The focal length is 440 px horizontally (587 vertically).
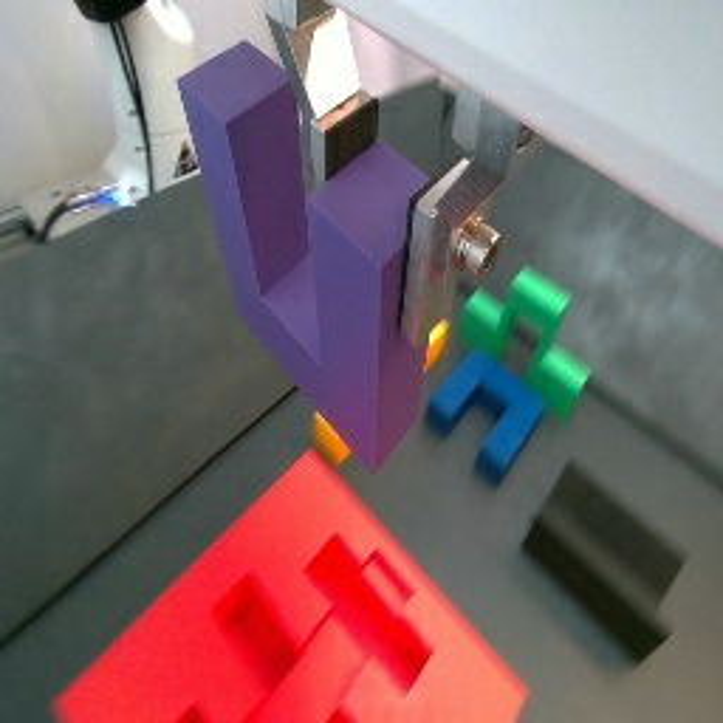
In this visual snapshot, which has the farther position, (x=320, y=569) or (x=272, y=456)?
(x=272, y=456)

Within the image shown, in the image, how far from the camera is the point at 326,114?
0.131 meters

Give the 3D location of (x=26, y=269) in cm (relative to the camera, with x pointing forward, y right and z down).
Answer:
(36.7, -27.3, -6.0)

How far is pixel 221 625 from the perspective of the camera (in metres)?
0.338

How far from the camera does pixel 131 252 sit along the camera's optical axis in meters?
0.418

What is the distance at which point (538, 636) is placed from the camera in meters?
0.395

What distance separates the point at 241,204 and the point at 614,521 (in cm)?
43.8

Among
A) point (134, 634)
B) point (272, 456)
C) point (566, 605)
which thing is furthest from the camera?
point (272, 456)

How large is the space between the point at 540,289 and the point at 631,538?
219 mm

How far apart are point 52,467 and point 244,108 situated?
0.340 m

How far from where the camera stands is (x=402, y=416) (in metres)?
0.189

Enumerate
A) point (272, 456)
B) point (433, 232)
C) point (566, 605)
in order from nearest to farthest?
point (433, 232) < point (566, 605) < point (272, 456)

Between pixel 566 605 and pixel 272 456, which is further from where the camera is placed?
pixel 272 456

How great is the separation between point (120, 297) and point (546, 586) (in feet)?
1.492

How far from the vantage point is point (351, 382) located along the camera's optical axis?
169 mm

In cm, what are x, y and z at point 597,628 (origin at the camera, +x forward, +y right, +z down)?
(40.4, 22.6, 18.3)

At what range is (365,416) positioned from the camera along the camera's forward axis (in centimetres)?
17.4

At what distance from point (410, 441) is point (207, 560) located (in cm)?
24.3

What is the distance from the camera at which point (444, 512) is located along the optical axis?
0.459 metres

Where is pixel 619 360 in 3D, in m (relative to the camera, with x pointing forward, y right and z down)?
(0.568, 0.345, -0.004)

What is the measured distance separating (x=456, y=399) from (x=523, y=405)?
8.0cm

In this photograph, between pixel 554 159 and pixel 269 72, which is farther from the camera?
pixel 554 159

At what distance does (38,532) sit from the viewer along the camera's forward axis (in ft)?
1.208
